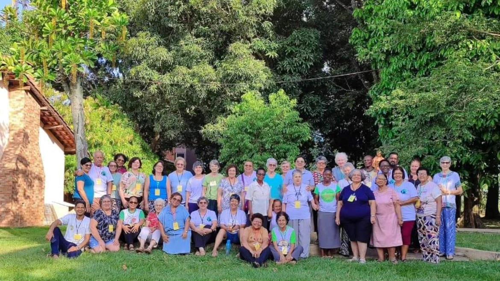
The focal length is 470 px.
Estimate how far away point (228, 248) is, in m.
8.070
